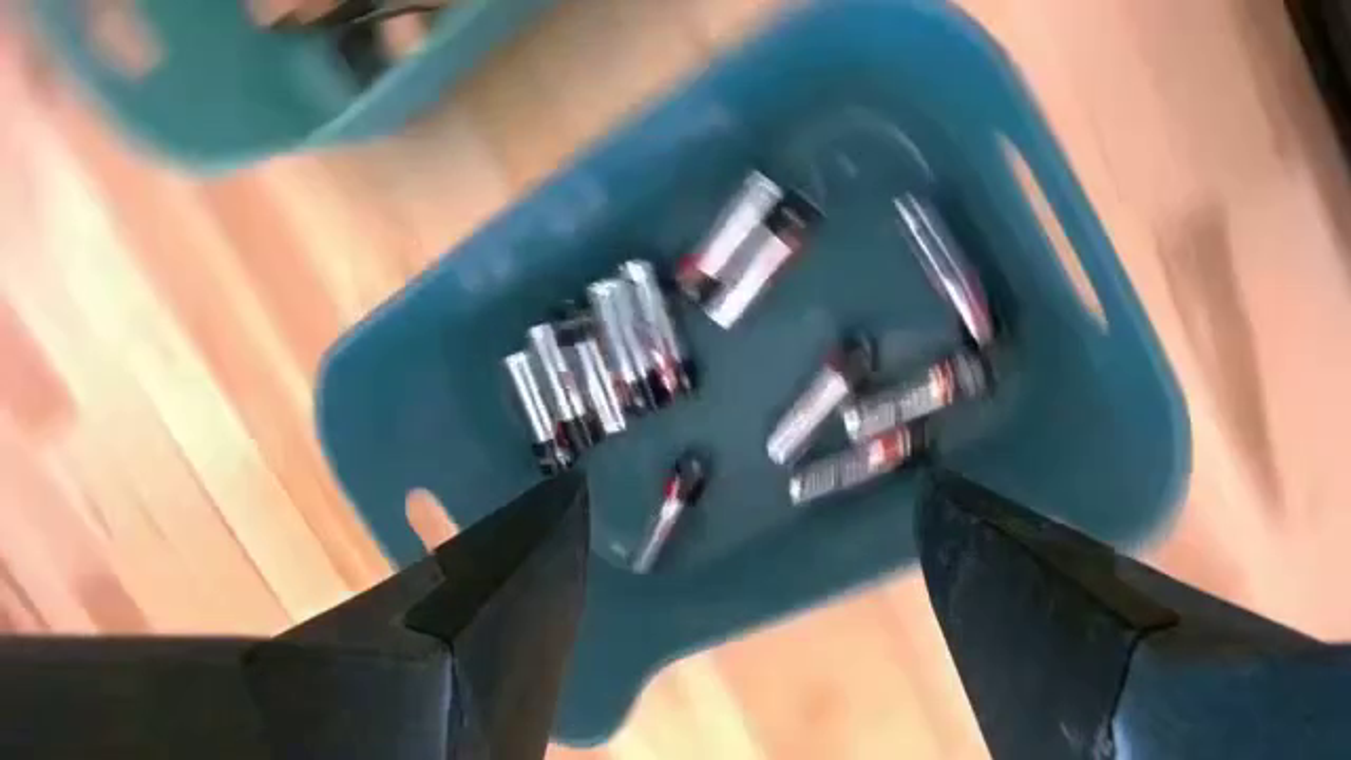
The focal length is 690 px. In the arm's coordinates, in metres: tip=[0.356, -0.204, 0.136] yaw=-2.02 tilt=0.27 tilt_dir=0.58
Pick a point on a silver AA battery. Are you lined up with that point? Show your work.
Silver AA battery: pixel (955, 381)
Where the gripper would land: (802, 356)
Error right in the image: about 0.050 m
Error up in the image: about -0.005 m
Image right, in the arm's axes = (cos(yaw), sin(yaw)) = (cos(-2.02), sin(-2.02)) = (-0.434, -0.901)
Image up, in the arm's axes = (-sin(yaw), cos(yaw)) = (0.901, -0.434)
Move = error right * image right + error up * image up = 0.050 * (-0.434, -0.901) + (-0.005) * (0.901, -0.434) = (-0.026, -0.043) m
Goal = tip + move = (0.356, -0.204) + (-0.026, -0.043) = (0.330, -0.247) m
Length of the move = sqrt((-0.026)^2 + (-0.043)^2) = 0.050 m
Lined up (within 0.02 m)? 0.050 >= 0.02, so no
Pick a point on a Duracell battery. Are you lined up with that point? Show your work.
Duracell battery: pixel (672, 381)
Where the gripper would land: (802, 356)
Error right in the image: about -0.044 m
Error up in the image: about -0.009 m
Image right, in the arm's axes = (cos(yaw), sin(yaw)) = (cos(-2.02), sin(-2.02)) = (-0.434, -0.901)
Image up, in the arm's axes = (-sin(yaw), cos(yaw)) = (0.901, -0.434)
Move = error right * image right + error up * image up = -0.044 * (-0.434, -0.901) + (-0.009) * (0.901, -0.434) = (0.011, 0.044) m
Goal = tip + move = (0.356, -0.204) + (0.011, 0.044) = (0.367, -0.160) m
Length of the move = sqrt(0.011^2 + 0.044^2) = 0.045 m
Lined up (within 0.02 m)? 0.045 >= 0.02, so no
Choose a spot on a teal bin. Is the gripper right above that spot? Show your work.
Teal bin: pixel (870, 102)
Where the gripper would land: (802, 356)
Error right in the image: about 0.018 m
Error up in the image: about 0.080 m
Image right, in the arm's axes = (cos(yaw), sin(yaw)) = (cos(-2.02), sin(-2.02)) = (-0.434, -0.901)
Image up, in the arm's axes = (-sin(yaw), cos(yaw)) = (0.901, -0.434)
Move = error right * image right + error up * image up = 0.018 * (-0.434, -0.901) + 0.080 * (0.901, -0.434) = (0.064, -0.051) m
Goal = tip + move = (0.356, -0.204) + (0.064, -0.051) = (0.420, -0.255) m
Length of the move = sqrt(0.064^2 + (-0.051)^2) = 0.082 m
Lined up (within 0.02 m)? 0.082 >= 0.02, so no
